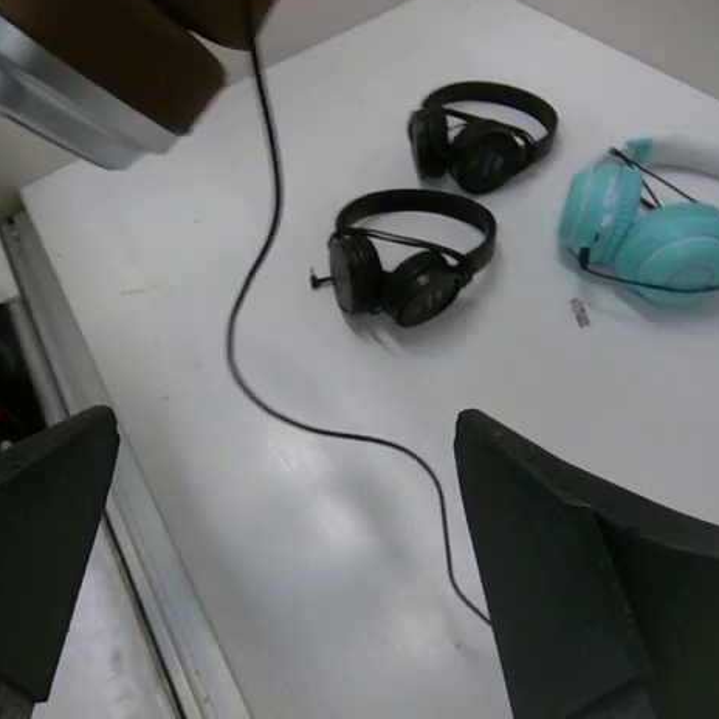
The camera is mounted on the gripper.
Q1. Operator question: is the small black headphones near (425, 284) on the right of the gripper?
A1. Yes

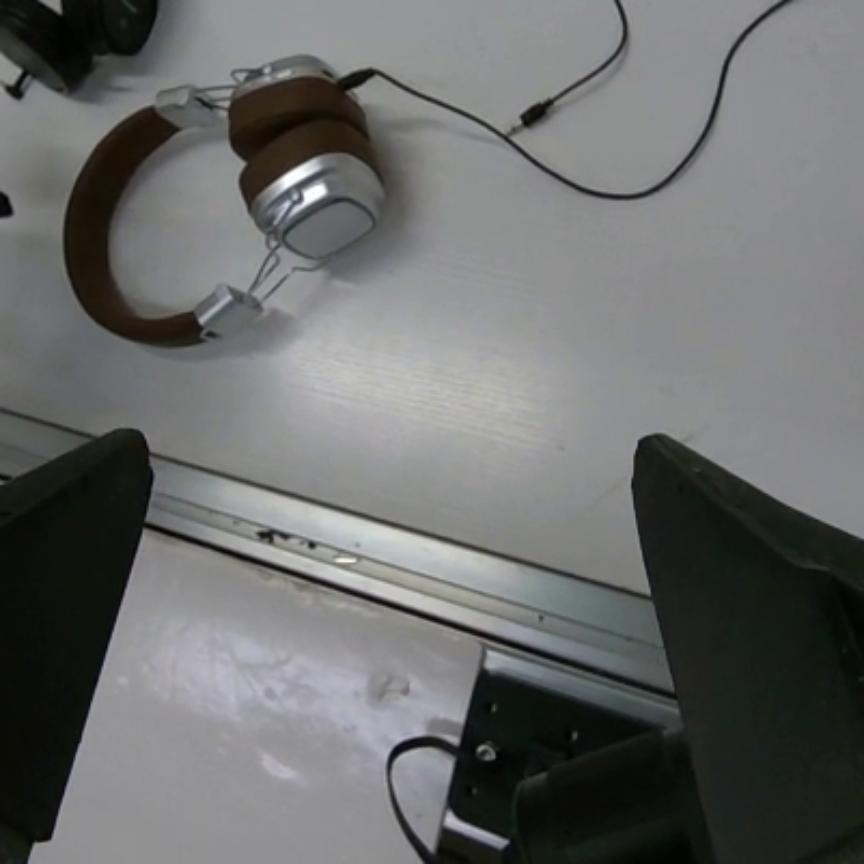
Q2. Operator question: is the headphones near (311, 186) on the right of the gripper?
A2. No

